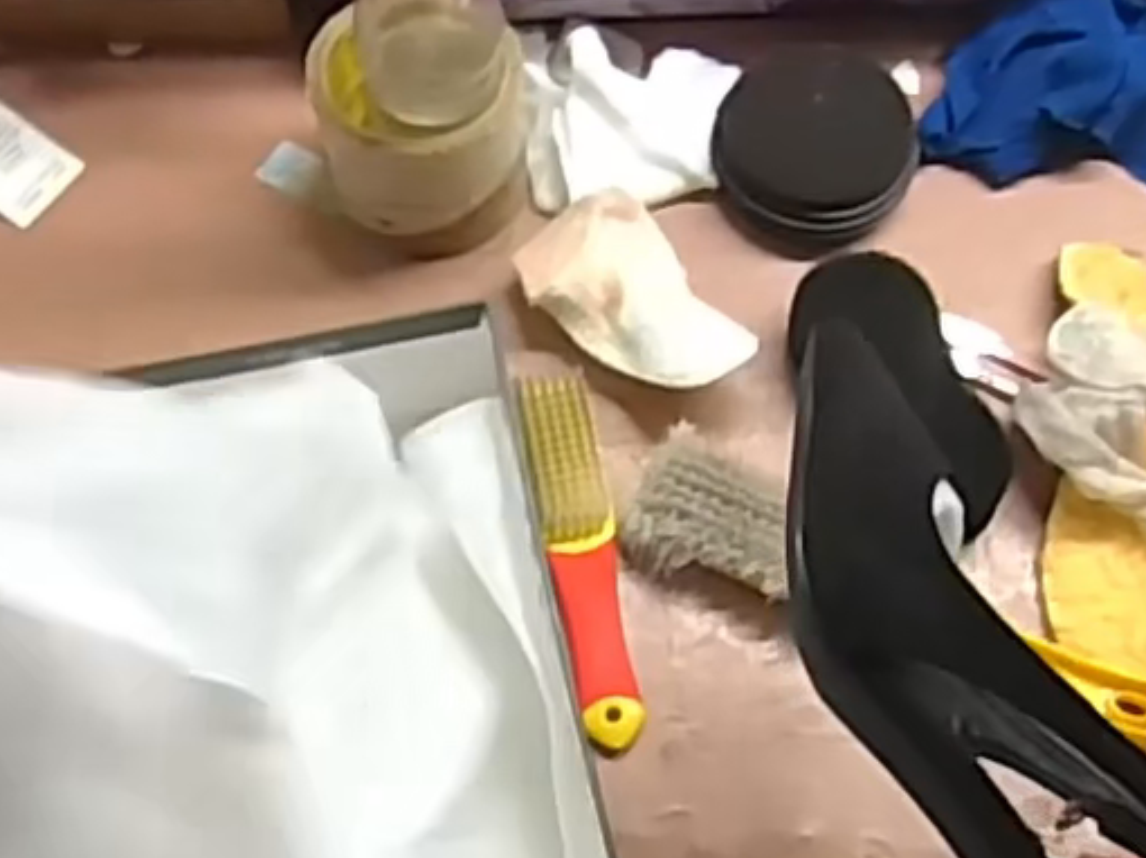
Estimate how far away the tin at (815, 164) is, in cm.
66.0
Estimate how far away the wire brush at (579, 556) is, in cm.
58.6
